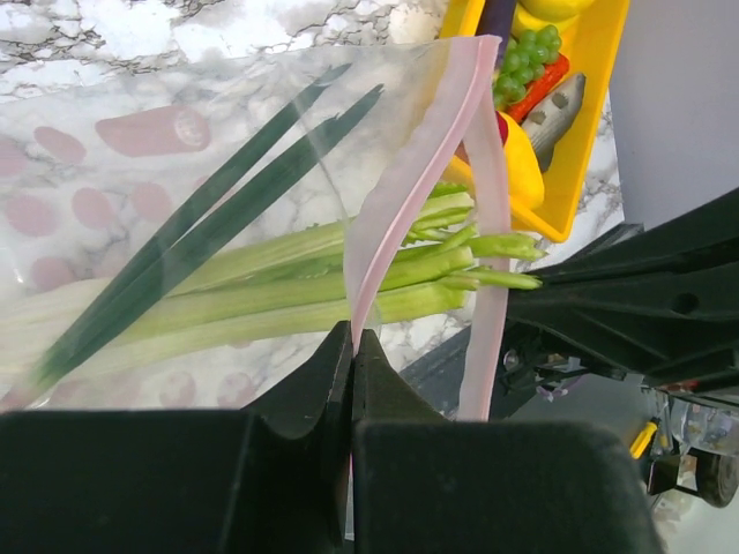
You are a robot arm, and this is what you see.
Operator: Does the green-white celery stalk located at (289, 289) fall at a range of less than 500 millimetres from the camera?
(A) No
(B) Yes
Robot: (B) Yes
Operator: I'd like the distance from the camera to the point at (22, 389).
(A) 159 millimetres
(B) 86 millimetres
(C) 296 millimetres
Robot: (C) 296 millimetres
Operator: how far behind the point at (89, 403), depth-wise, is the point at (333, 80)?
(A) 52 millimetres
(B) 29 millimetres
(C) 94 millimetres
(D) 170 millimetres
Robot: (C) 94 millimetres
